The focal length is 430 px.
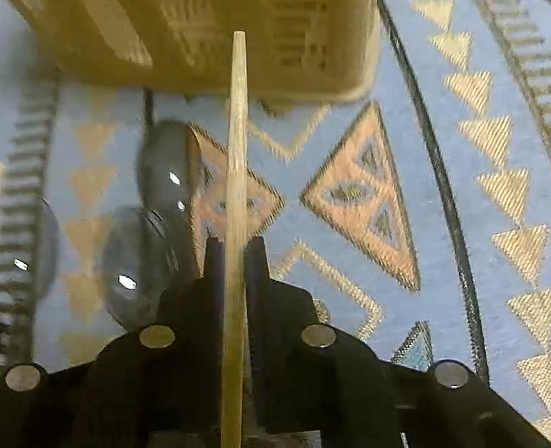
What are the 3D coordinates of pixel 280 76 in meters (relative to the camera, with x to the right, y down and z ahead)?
(0.003, -0.065, 0.183)

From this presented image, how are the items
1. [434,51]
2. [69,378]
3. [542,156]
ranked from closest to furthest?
[69,378] → [542,156] → [434,51]

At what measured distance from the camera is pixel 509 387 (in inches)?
5.70

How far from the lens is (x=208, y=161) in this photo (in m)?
0.192

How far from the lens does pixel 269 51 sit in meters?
0.167

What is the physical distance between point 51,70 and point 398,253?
0.223 metres

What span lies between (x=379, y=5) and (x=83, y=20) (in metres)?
0.156

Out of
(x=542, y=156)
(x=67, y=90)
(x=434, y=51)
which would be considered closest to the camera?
(x=542, y=156)

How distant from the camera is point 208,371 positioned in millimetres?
80

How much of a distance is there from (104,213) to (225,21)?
10.4cm

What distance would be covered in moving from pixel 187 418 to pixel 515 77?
208 millimetres

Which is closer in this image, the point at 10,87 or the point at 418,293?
the point at 418,293

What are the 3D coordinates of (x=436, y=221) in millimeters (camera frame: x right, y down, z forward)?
(67, 1, 170)

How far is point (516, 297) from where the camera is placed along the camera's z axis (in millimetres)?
156

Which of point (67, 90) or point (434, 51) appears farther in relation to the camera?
point (67, 90)

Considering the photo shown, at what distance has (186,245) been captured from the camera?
0.591 ft

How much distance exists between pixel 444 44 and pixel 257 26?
0.348ft

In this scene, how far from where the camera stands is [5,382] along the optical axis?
0.216 feet

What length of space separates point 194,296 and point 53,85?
0.196 m

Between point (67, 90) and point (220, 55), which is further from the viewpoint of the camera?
point (67, 90)

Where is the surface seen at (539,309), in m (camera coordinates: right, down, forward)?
(0.110, 0.040, 0.152)

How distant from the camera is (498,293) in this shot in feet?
0.516

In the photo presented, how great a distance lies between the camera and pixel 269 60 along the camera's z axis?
0.173m
